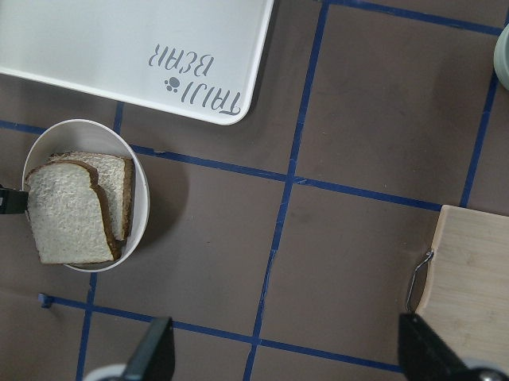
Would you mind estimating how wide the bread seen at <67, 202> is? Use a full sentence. Side to side, the width of the bread seen at <67, 202> is about 0.099 m.
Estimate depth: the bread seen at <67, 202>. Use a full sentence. The bread seen at <67, 202> has a depth from the camera of 0.469 m.
